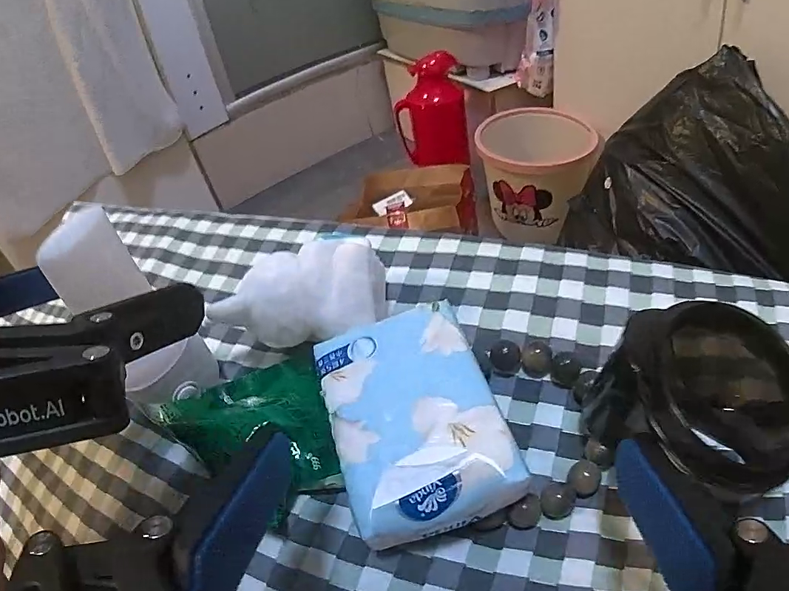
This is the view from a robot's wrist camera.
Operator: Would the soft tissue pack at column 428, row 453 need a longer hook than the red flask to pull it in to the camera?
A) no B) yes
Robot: A
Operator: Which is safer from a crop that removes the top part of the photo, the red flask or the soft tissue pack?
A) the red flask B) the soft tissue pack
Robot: B
